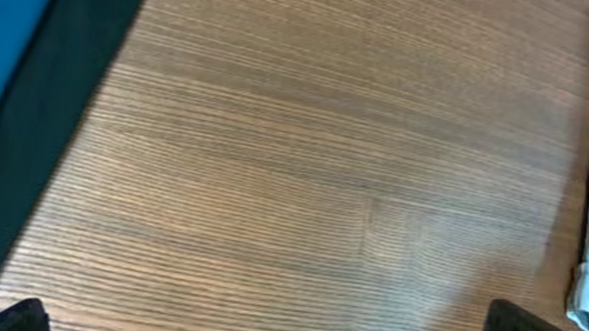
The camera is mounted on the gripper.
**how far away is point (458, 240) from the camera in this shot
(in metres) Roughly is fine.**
0.29 metres.

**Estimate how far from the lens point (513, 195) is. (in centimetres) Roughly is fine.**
31 centimetres.

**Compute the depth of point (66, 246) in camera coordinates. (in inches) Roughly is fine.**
8 inches.

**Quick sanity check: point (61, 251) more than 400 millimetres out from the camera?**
Nope.

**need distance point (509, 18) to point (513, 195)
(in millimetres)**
129 millimetres.

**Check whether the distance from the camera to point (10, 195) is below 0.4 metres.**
Yep.

